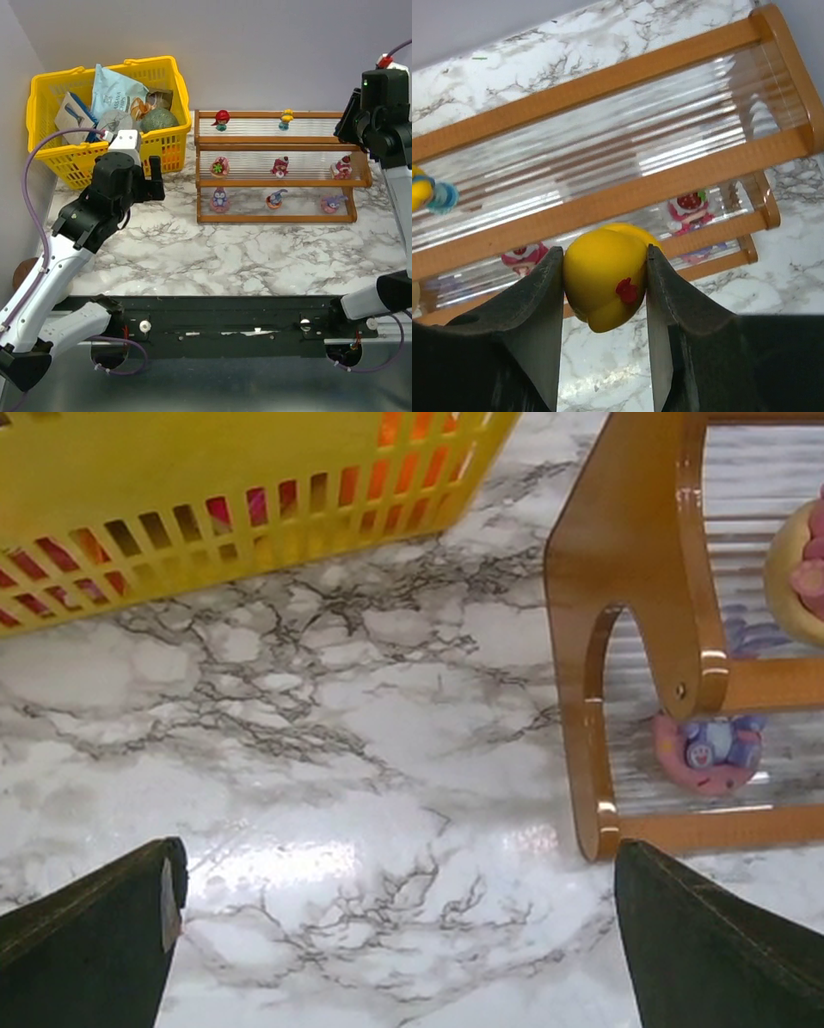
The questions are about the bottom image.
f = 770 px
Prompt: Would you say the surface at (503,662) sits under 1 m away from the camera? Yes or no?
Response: yes

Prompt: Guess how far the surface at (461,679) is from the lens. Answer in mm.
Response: Roughly 448 mm from the viewpoint.

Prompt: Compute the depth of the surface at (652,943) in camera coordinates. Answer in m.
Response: Roughly 0.121 m.

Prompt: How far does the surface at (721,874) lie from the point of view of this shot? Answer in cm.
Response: Its depth is about 42.8 cm.

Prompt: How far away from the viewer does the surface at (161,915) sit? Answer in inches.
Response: I'd say 5.4 in.

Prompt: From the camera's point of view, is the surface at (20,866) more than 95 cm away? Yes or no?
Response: no

